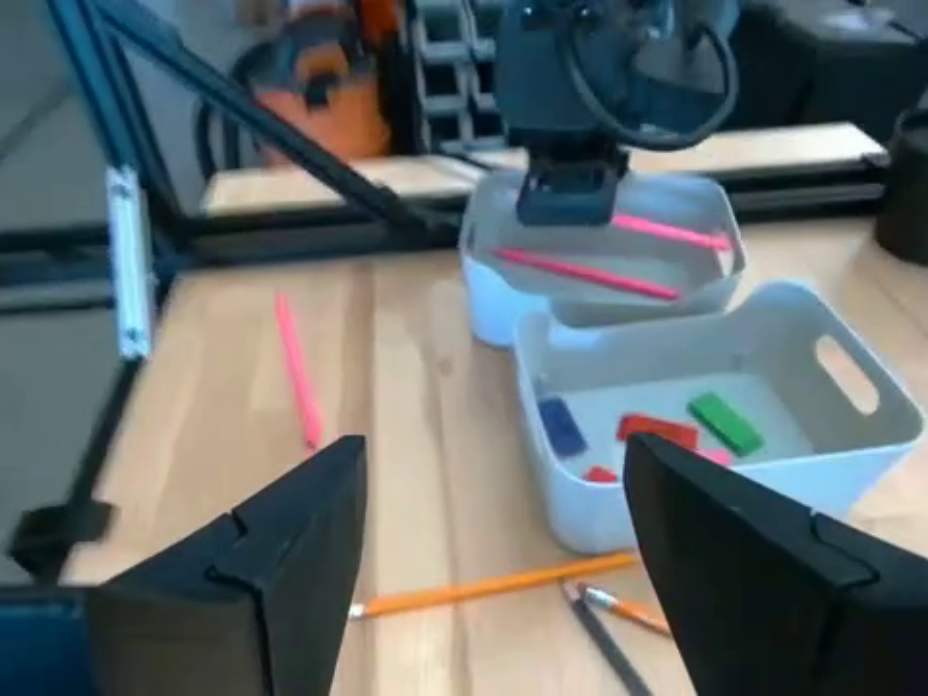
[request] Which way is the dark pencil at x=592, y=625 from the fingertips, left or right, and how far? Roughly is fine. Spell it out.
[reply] seven centimetres to the right
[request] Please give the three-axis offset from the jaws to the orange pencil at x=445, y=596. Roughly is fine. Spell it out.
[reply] zero centimetres to the left, then nineteen centimetres down, then eighteen centimetres forward
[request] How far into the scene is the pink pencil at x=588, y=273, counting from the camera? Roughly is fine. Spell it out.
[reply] fifty-three centimetres
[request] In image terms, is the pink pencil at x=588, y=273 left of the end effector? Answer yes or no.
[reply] no
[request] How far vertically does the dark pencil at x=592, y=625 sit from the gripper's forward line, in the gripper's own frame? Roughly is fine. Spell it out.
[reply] nineteen centimetres down
